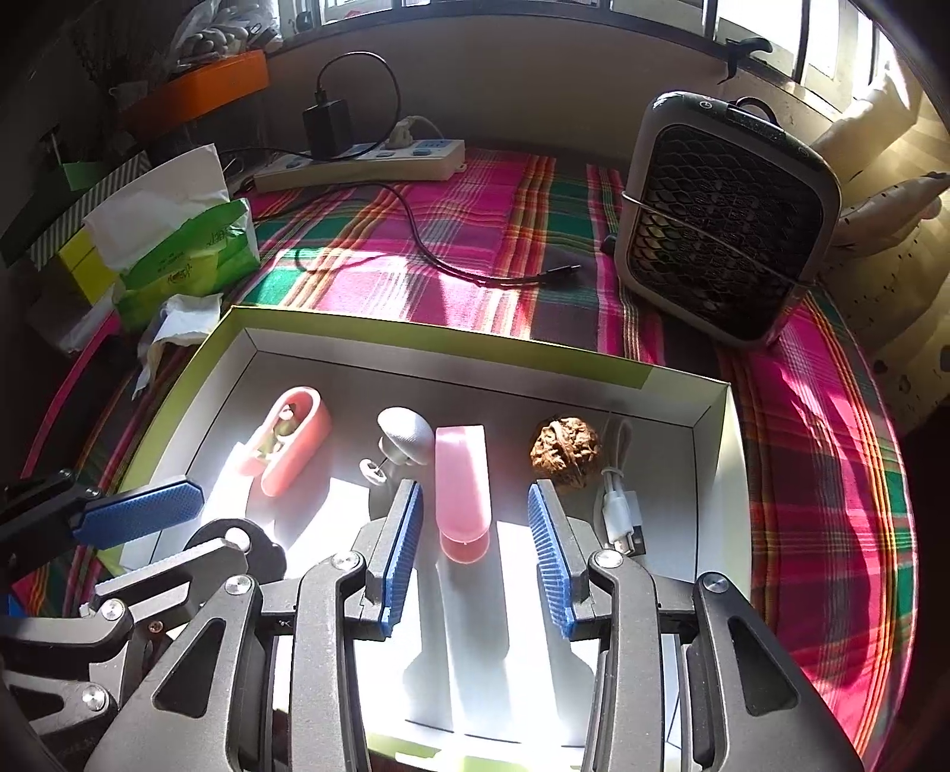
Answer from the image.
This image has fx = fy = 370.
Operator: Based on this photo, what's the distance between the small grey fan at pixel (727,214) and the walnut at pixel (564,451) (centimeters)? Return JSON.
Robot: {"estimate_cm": 14.2}
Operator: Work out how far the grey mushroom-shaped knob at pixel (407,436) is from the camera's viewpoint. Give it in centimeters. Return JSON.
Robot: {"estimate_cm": 12.8}
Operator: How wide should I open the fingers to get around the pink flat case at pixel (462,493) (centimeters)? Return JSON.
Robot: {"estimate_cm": 1.7}
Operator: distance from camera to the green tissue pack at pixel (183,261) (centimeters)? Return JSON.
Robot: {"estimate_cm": 19.6}
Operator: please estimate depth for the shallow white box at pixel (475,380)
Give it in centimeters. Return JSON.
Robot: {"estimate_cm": 15.9}
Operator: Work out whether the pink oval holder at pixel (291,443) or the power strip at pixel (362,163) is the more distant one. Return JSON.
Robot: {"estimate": "power strip"}
